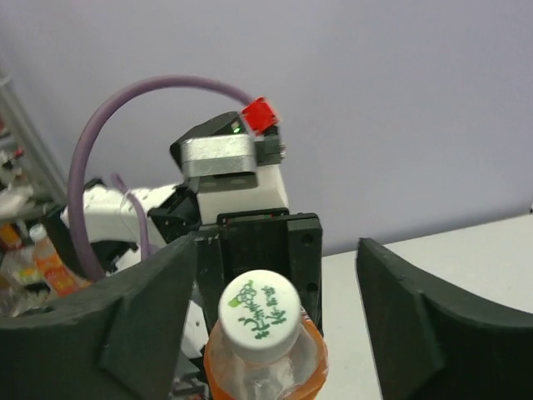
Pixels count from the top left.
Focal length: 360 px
jaw tip to the bottle near (264, 350) distance: 4 cm
lens-to-cap near (260, 300) distance: 13 cm
